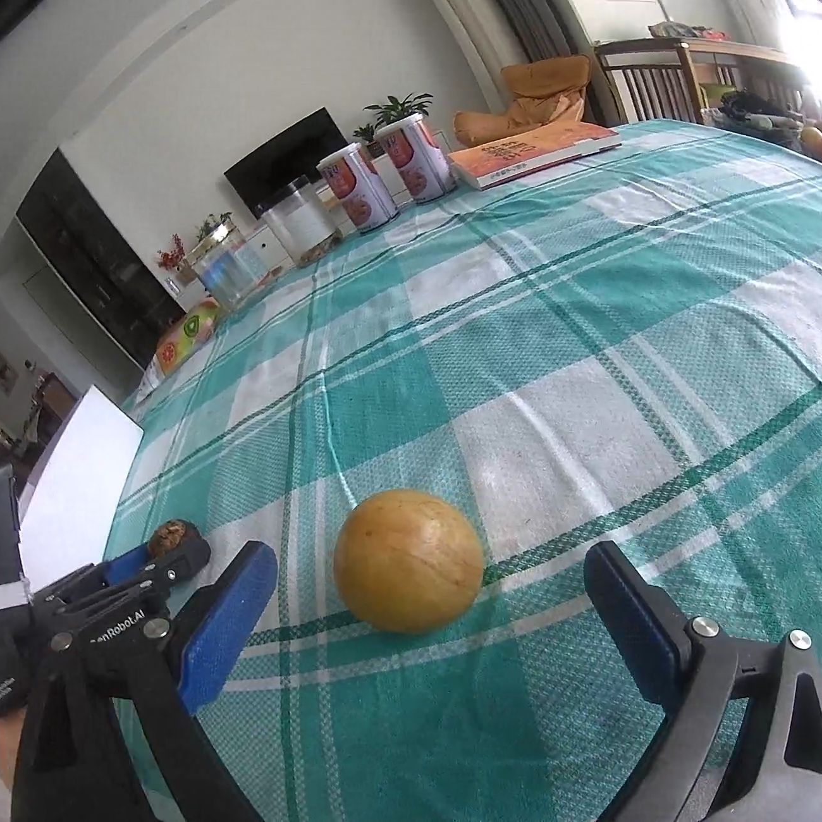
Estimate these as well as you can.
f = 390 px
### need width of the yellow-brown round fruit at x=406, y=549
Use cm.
4.5 cm.

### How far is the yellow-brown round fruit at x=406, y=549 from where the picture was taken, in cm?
10.4 cm.

